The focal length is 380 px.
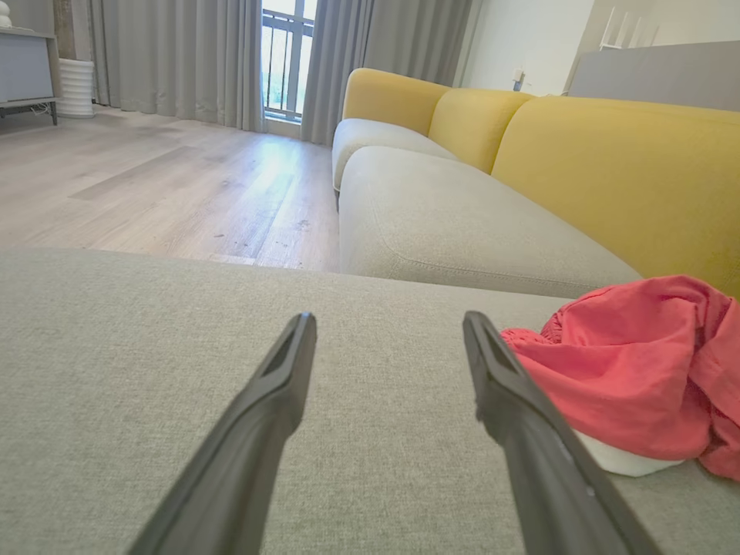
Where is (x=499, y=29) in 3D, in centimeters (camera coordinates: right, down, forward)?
(86.3, -165.6, 250.9)

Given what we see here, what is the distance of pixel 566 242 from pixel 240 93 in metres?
3.300

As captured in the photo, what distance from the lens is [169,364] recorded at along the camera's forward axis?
9.23 inches

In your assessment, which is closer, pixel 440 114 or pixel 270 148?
pixel 440 114

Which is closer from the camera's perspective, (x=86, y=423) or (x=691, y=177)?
(x=86, y=423)

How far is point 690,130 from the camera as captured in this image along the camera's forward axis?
28.97 inches

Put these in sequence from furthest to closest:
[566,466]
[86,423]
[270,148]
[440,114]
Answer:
[270,148]
[440,114]
[86,423]
[566,466]

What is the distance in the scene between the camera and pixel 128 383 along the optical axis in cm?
21.7

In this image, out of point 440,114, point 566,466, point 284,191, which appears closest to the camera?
point 566,466

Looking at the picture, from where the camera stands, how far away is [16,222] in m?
1.156

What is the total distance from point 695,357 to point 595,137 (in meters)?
0.963

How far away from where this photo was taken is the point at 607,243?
2.881ft

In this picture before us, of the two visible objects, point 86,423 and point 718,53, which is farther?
point 718,53

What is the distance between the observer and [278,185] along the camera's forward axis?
2.016 m

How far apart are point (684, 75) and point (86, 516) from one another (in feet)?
5.239

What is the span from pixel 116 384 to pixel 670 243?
0.905 metres

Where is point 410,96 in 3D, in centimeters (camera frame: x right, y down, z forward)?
(27.8, -122.1, 258.2)

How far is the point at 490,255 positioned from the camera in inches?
24.55

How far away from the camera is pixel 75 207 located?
1.327m

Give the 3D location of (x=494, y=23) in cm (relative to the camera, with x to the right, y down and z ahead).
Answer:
(86.3, -176.0, 260.3)

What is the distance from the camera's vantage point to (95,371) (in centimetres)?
22.1

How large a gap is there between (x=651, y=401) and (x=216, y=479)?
24.0 centimetres

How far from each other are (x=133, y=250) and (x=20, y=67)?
67.02 inches
